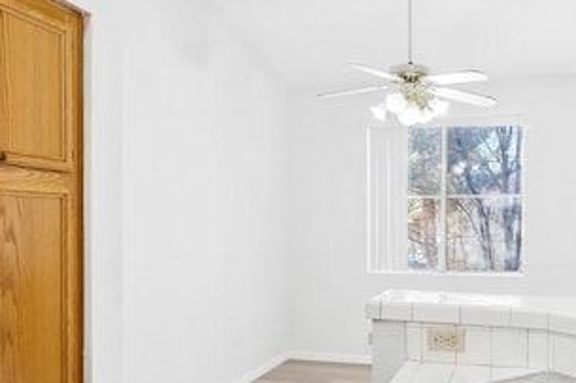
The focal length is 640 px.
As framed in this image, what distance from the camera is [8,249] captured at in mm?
2139

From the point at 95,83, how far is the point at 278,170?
349cm

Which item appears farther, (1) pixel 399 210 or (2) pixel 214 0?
(1) pixel 399 210

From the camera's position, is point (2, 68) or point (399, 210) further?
point (399, 210)

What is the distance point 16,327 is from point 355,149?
13.5ft

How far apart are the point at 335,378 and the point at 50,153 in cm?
358

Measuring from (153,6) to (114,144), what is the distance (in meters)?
1.64

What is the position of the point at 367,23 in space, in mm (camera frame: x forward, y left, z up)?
(4688, -587, 1210)

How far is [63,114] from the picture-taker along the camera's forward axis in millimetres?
2396

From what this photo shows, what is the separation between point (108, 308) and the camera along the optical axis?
256 centimetres

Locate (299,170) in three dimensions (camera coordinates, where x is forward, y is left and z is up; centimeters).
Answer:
(612, -13, 19)

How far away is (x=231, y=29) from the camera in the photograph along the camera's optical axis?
16.5ft

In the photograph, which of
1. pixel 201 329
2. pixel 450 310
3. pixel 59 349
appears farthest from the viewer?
pixel 201 329

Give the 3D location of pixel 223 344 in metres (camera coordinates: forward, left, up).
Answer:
(4.81, 0.46, -1.13)

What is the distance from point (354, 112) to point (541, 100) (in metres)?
1.66

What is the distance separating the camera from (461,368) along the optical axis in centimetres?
188

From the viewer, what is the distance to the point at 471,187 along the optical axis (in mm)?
5600

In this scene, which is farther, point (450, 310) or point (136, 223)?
point (136, 223)

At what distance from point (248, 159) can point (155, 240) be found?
1.50m

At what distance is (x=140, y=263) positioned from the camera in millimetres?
3823

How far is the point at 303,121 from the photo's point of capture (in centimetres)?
613

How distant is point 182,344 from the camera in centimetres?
425

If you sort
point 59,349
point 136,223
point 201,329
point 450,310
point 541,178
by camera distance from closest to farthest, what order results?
point 450,310, point 59,349, point 136,223, point 201,329, point 541,178
